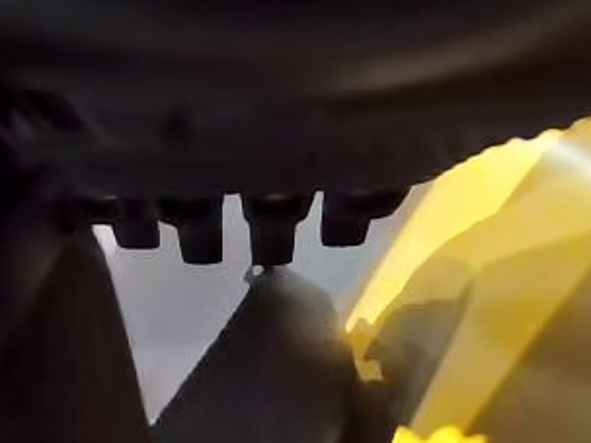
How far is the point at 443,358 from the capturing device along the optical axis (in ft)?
0.419

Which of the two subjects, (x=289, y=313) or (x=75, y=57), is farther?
(x=289, y=313)

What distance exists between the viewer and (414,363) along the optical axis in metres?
0.129

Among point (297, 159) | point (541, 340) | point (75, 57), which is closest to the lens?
point (75, 57)

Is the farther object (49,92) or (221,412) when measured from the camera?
(221,412)

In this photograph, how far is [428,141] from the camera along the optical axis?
0.252ft

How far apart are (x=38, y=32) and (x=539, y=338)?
0.104 m

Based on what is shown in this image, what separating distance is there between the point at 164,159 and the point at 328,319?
8.4 cm

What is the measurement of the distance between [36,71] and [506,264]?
106mm

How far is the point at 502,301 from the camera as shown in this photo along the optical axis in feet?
0.432

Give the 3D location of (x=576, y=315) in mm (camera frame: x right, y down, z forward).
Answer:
(40, 14, 93)

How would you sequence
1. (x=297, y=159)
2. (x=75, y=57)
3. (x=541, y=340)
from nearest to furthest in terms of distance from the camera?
(x=75, y=57)
(x=297, y=159)
(x=541, y=340)

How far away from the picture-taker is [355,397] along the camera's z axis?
0.445ft

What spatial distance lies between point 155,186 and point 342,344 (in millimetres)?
81

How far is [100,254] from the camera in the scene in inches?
2.64

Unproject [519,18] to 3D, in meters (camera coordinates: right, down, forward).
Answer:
(0.020, -0.018, 0.063)

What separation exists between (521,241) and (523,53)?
0.067m

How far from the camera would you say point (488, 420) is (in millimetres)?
110

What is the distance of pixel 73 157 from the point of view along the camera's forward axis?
63 millimetres

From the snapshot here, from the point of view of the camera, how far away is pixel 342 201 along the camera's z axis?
0.409 feet

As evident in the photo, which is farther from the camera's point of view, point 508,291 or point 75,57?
point 508,291

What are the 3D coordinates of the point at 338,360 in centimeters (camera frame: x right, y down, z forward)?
(1.0, 3.2, 13.8)
